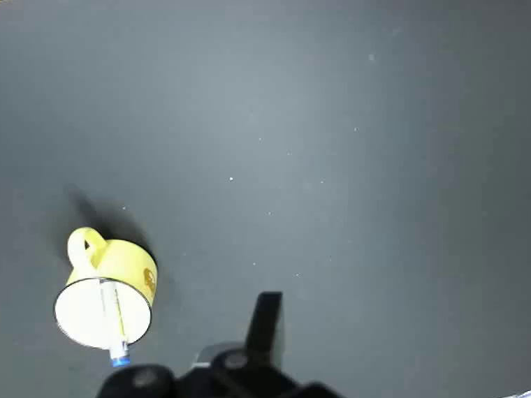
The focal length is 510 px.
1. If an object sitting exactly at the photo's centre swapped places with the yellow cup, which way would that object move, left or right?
left
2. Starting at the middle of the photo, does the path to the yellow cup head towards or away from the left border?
towards
